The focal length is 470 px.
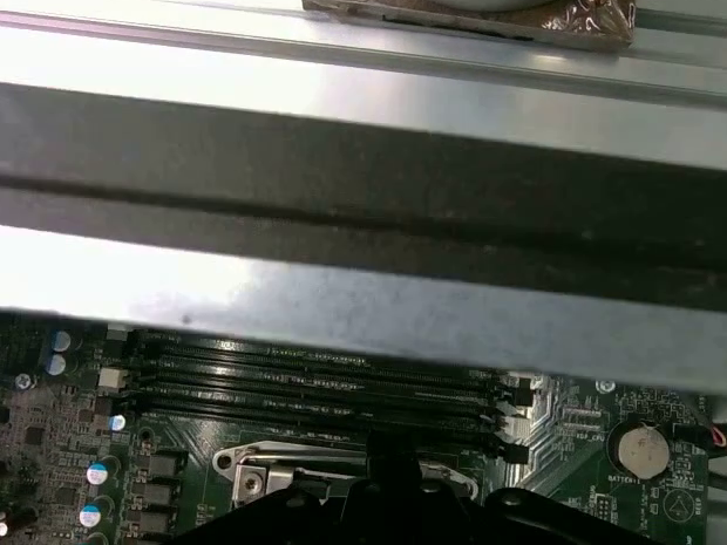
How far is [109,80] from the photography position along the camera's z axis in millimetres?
221

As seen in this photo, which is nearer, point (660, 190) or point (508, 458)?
point (660, 190)

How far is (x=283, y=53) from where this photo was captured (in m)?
0.23

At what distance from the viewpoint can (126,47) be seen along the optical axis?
224 mm

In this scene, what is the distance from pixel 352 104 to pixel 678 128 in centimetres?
15.9

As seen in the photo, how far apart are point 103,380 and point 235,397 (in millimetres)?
47

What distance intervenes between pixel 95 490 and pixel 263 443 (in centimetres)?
6.6

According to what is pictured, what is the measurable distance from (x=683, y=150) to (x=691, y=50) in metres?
0.05

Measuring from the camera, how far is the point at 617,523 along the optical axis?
0.18m

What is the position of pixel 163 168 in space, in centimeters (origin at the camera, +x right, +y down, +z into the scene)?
(-1.6, -0.8, 3.7)

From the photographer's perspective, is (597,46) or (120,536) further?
(597,46)

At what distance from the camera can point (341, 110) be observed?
223mm

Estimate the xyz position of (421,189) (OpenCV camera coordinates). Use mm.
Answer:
(5, -7, 37)

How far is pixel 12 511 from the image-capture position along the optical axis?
17.3cm

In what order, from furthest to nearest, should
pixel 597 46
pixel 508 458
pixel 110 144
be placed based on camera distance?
pixel 597 46
pixel 508 458
pixel 110 144

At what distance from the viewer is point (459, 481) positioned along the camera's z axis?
178 millimetres

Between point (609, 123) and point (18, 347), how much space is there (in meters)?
0.28

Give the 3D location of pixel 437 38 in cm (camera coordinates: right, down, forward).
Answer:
(3.6, -11.4, 22.7)

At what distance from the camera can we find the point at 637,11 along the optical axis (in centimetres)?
23.1

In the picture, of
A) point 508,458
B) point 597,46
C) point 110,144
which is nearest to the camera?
point 110,144

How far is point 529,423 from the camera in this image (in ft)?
0.54

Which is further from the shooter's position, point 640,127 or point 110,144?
point 640,127

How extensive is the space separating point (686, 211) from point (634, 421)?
178 millimetres
